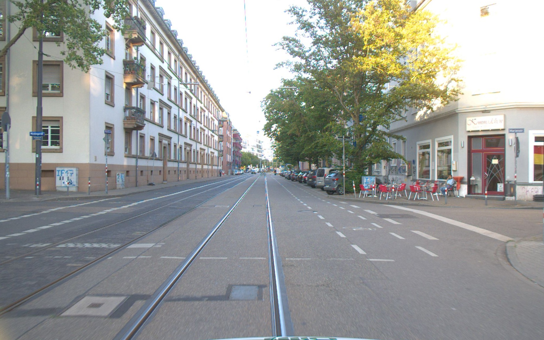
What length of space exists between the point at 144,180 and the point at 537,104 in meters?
29.8

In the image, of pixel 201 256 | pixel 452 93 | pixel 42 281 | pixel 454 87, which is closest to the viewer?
pixel 42 281

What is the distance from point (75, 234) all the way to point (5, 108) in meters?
20.1

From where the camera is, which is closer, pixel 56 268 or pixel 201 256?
pixel 56 268

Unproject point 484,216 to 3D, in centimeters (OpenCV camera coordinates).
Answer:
(709, 159, 1557)

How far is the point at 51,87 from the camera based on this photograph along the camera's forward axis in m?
27.5

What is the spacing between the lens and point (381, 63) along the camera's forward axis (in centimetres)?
2392

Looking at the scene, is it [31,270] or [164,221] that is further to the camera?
[164,221]

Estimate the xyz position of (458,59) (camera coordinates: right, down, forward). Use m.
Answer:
(9.47, -5.32, 23.75)

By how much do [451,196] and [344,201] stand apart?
19.7 ft

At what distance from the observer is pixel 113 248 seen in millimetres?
8909

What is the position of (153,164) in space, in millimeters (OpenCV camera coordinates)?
(-11473, -214, 42811)

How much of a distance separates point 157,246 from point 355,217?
745 cm

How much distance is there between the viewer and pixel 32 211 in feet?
53.1

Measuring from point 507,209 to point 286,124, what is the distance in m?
32.2

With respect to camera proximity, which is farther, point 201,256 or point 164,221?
point 164,221

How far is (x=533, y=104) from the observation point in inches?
900

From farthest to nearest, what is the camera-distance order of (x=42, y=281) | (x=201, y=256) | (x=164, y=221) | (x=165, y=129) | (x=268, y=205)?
(x=165, y=129)
(x=268, y=205)
(x=164, y=221)
(x=201, y=256)
(x=42, y=281)

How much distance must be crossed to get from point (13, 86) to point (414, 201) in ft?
77.7

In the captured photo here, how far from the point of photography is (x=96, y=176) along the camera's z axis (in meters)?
28.1

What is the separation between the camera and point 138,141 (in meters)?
37.4

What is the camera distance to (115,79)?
31.8 m

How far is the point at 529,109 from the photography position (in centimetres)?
2300
